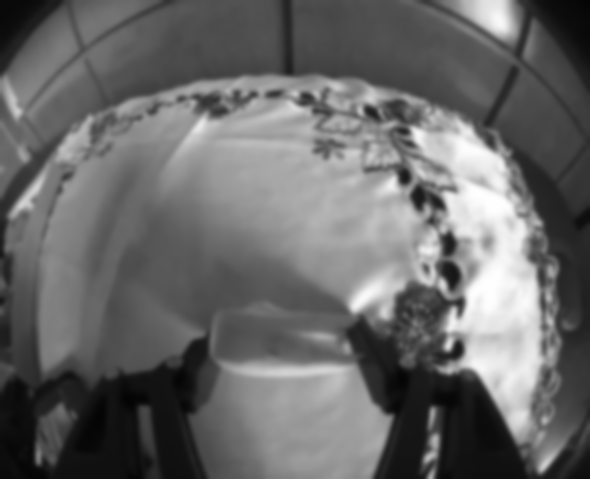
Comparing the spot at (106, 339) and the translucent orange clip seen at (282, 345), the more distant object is the spot at (106, 339).
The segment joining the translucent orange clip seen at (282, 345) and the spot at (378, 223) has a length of 10.4 cm.
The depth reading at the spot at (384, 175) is 16.2 cm.
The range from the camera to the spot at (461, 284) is 12.6 cm.
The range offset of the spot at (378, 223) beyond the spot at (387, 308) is 2.3 cm.
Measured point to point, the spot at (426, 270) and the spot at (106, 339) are 22.3 cm apart.
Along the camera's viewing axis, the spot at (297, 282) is 13.0 cm out.
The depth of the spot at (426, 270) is 13.1 cm.
